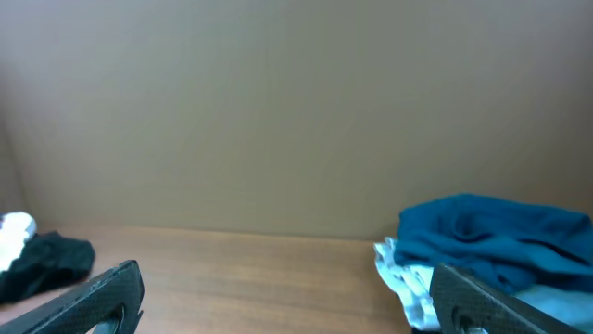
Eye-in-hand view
Camera-to-blue garment at (522, 242) range?
Answer:
38 centimetres
find the forward offset of the white cloth at (567, 305) from the fingertips along the tool axis
Answer:
17 centimetres
In the wrist view, how should the gripper be shifted to sit in line with the white cloth at (567, 305)?
Answer:
right: 30 centimetres, down: 21 centimetres
right shift needed to reach the blue garment at (522, 242)? Write 1 for yes and 0 for no.
Answer:
1
